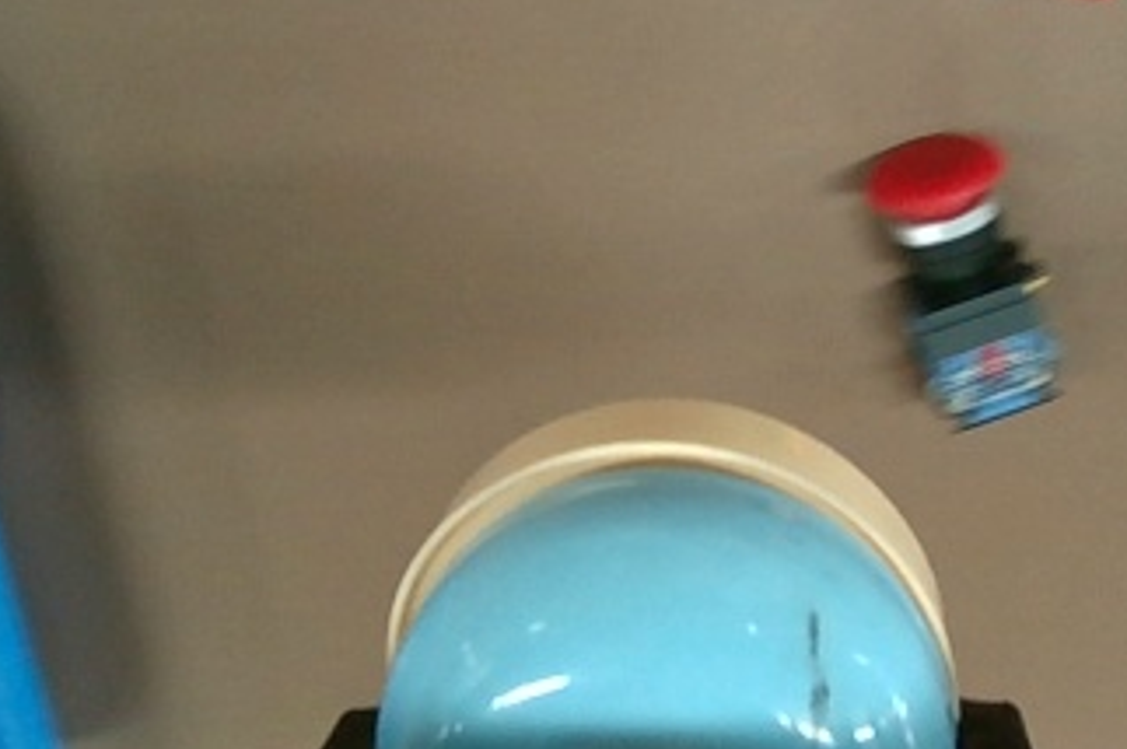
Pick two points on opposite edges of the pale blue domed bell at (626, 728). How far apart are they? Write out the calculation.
True span ≈ 5.6 cm
Opposite edges: (376, 728), (957, 728)
Span in the image = 957 - 376 = 581 px
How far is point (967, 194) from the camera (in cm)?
36.0
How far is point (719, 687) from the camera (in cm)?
11.8
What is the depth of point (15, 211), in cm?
36.1
